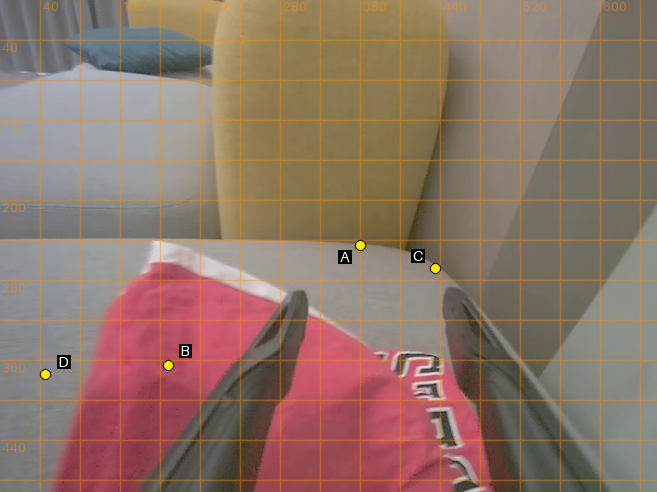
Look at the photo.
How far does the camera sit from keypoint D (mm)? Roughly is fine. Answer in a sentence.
I'd estimate 210 mm.

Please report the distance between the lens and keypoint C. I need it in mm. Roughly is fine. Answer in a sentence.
I'd say 439 mm.

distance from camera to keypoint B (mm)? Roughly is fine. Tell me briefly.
Depth: 124 mm.

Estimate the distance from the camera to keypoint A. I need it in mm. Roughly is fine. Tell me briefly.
465 mm or so.

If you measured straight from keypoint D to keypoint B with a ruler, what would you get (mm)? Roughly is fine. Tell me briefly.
Around 145 mm, point to point.

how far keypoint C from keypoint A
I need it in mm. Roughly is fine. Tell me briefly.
About 107 mm.

